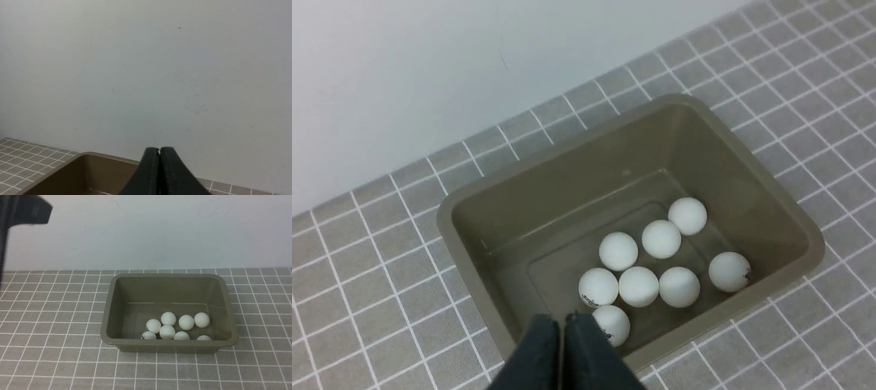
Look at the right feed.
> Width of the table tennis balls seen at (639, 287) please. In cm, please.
3.9 centimeters
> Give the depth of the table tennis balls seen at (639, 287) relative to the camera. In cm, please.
51.6 centimeters
